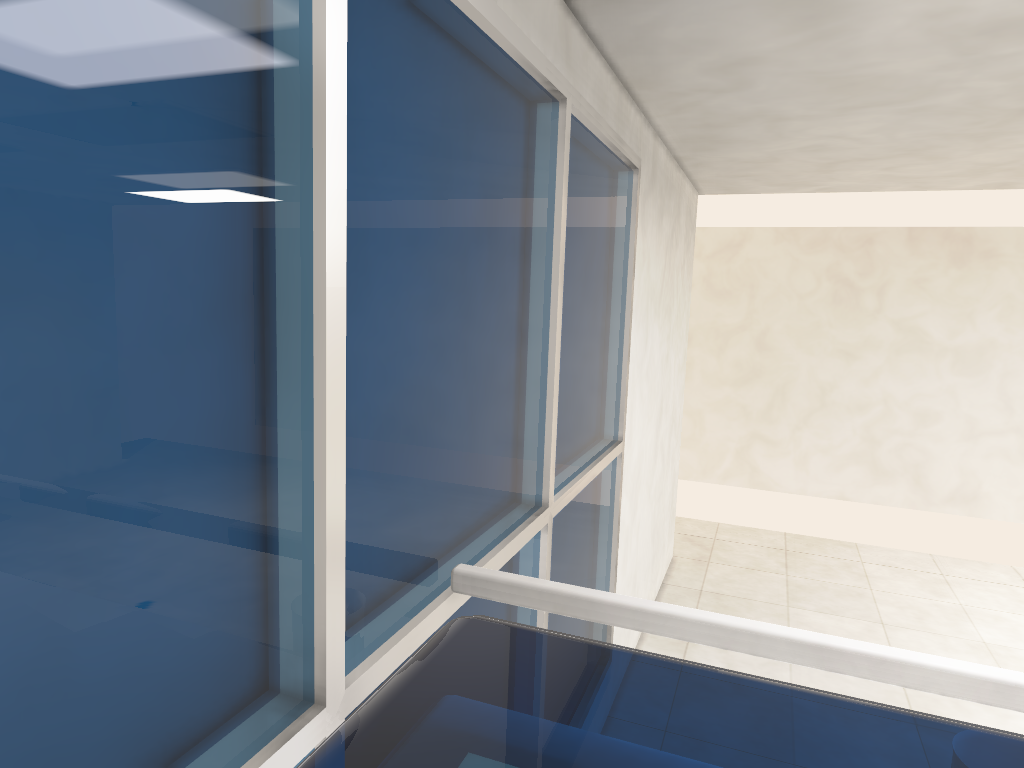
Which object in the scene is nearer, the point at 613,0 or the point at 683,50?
the point at 613,0

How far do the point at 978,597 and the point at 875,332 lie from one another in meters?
3.063

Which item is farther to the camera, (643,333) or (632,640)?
(632,640)

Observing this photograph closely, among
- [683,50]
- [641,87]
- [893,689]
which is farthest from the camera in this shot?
[893,689]

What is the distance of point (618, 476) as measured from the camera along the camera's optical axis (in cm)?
280.1

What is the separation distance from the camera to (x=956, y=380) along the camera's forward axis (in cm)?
702.4

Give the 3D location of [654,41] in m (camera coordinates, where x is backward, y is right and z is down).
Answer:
(-2.230, 0.471, -1.133)

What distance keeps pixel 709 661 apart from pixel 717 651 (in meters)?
0.147

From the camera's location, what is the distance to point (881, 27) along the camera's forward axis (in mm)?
2053

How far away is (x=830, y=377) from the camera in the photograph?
745.4 cm

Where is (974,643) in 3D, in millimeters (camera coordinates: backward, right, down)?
(-4410, 3026, 1698)

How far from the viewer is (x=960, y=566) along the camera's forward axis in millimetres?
5727

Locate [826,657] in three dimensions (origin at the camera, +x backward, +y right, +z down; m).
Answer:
(-1.060, 0.495, 0.430)

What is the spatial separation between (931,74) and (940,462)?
19.464 feet

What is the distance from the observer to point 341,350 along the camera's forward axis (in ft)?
2.987

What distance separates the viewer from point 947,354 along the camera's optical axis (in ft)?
23.056

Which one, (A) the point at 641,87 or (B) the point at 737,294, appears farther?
(B) the point at 737,294

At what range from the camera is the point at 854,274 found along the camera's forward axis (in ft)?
23.811

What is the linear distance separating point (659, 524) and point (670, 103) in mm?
2910

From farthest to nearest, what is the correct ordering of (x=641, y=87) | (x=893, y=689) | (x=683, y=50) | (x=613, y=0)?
(x=893, y=689), (x=641, y=87), (x=683, y=50), (x=613, y=0)

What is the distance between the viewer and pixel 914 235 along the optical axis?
7.017 m

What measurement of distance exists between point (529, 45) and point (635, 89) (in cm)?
145.0

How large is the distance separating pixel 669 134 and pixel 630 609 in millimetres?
2917
